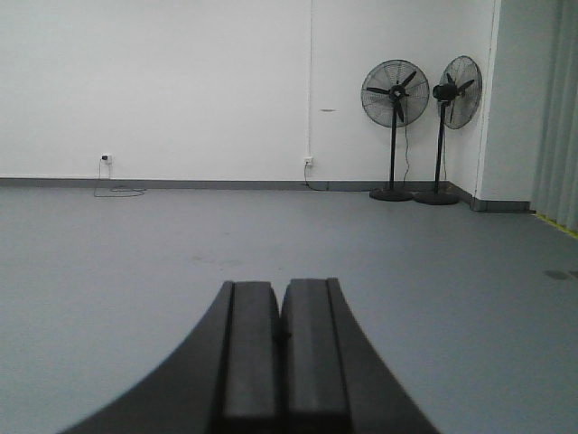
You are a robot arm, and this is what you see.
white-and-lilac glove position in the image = No white-and-lilac glove visible
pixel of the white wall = (x=181, y=81)
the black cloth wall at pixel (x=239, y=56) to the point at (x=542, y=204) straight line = No black cloth wall in view
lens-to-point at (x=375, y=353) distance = 0.09 m
